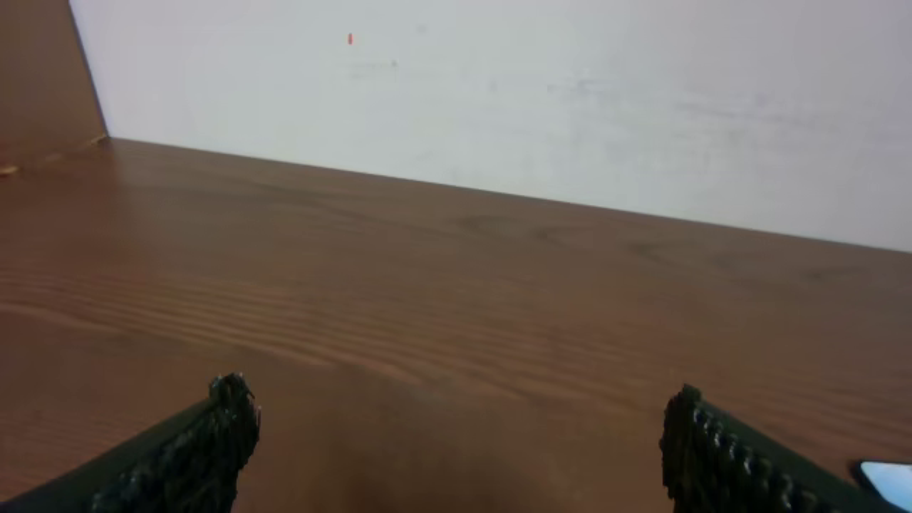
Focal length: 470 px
if the hand moves 0.3 m straight ahead, does it still fall short of the phone no
how much to nudge the hand left or right for the phone
In meters, please. 0.270 m to the right
